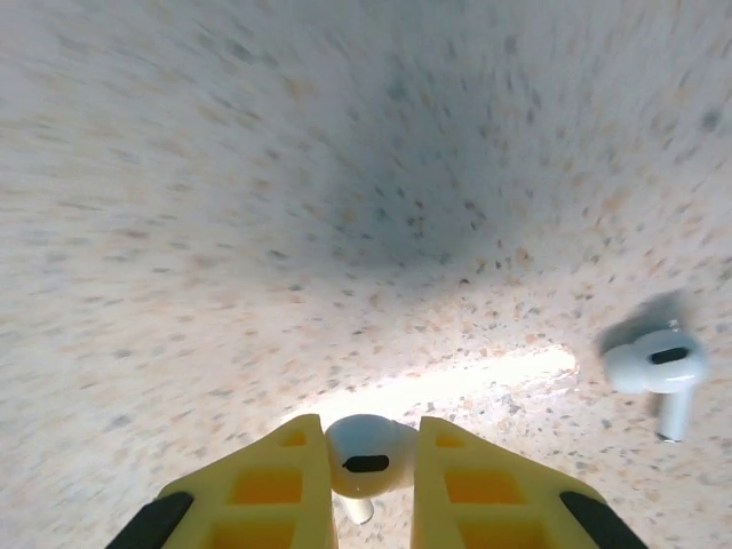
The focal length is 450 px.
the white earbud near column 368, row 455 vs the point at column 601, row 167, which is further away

The point at column 601, row 167

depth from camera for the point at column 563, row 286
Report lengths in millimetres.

117 millimetres

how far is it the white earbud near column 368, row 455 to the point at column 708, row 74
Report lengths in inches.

4.3 inches

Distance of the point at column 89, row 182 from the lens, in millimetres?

126 millimetres

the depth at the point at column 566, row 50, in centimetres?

10.1 centimetres

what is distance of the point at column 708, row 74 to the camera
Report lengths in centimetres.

9.8 centimetres

